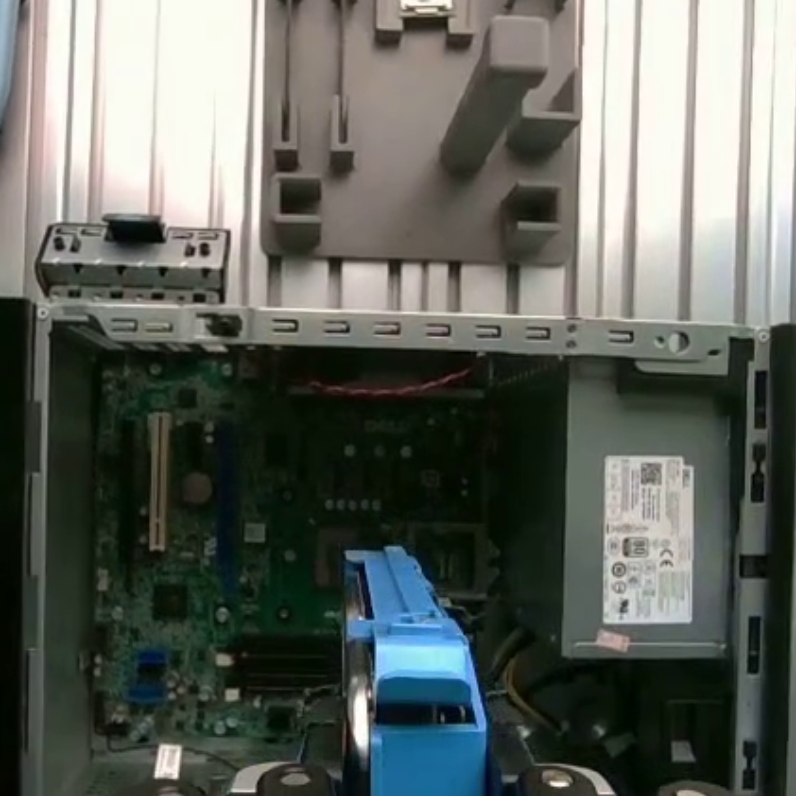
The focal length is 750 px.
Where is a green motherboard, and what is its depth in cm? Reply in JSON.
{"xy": [241, 471], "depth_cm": 47.6}
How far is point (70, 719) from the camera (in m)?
0.423
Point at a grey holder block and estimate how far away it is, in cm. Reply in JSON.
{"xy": [515, 59], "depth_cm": 35.7}
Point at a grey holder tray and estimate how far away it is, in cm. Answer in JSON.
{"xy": [422, 103], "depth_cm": 49.3}
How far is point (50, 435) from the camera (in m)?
0.336
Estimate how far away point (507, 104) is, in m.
0.401
